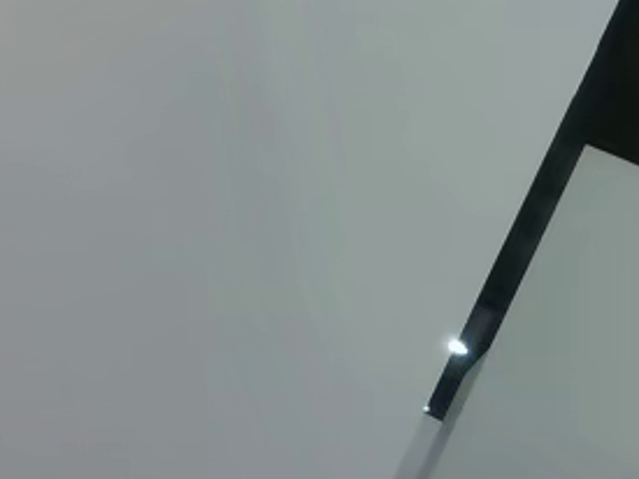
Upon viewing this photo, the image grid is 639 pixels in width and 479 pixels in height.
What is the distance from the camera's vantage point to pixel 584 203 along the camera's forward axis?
1.513 m

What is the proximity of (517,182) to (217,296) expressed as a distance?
205 millimetres

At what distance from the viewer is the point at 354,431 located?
0.843 m

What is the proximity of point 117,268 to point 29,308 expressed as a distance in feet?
0.185

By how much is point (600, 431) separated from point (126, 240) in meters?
0.719

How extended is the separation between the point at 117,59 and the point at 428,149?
203mm

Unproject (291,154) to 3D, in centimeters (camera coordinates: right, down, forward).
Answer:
(-1.7, -5.3, 88.4)

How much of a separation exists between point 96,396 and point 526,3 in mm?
379

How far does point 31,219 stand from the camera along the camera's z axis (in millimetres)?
850

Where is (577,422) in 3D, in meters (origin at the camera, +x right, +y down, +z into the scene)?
(0.260, 0.185, 1.424)

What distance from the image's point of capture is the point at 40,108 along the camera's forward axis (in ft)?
2.850

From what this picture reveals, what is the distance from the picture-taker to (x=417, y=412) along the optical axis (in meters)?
0.847

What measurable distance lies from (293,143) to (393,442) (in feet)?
0.647

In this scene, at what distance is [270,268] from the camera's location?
0.863 metres

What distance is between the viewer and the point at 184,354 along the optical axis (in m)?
0.843

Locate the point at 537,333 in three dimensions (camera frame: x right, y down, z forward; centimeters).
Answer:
(22.5, 9.7, 145.4)

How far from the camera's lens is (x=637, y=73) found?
4.740 metres

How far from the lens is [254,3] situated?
0.909m
